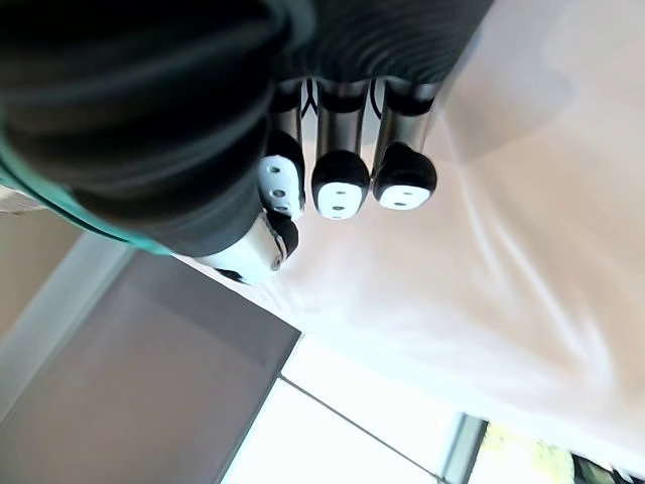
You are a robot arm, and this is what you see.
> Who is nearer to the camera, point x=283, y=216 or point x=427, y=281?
point x=283, y=216
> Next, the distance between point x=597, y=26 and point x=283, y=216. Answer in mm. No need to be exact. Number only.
126
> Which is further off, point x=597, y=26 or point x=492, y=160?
point x=492, y=160
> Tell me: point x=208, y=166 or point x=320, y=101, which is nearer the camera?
point x=208, y=166
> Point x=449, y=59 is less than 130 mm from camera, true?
Yes
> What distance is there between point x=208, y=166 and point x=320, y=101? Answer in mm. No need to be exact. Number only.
74
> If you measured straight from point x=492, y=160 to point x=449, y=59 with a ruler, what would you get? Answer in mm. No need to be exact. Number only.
87
